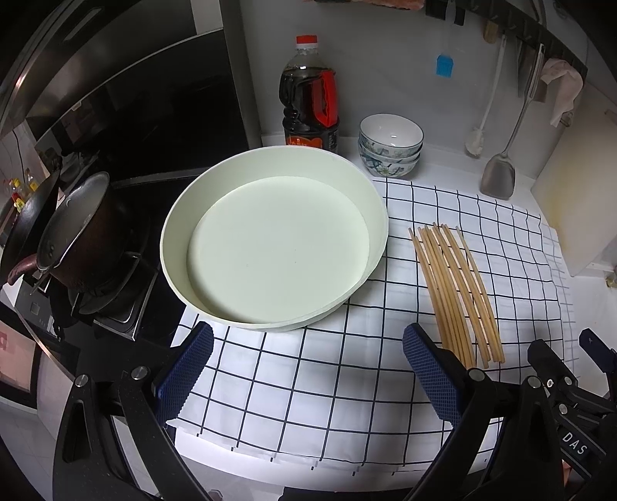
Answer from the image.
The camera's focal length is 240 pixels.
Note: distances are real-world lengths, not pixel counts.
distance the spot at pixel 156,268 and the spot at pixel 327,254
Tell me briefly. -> roughly 0.272m
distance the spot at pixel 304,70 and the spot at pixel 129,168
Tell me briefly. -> roughly 0.503m
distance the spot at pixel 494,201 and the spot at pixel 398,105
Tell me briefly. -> roughly 0.268m
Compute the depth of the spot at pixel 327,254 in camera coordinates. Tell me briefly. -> 0.308m from the camera.
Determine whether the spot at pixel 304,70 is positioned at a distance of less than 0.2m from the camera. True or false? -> False.
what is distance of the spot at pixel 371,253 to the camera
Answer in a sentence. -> The spot at pixel 371,253 sits about 0.287m away.
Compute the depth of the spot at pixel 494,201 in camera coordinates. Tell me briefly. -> Estimated at 0.351m.
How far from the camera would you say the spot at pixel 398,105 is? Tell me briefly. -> 0.367m from the camera.
